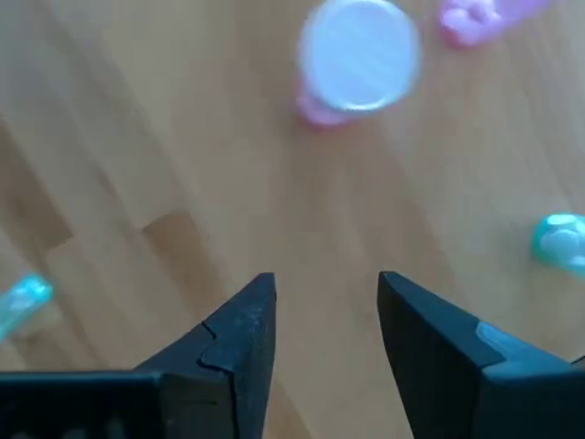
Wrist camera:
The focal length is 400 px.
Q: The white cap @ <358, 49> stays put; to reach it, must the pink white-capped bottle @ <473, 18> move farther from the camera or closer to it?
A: Closer.
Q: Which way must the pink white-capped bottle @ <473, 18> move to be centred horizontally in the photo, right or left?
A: Left.
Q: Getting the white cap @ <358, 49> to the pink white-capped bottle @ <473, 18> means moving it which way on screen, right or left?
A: Right.
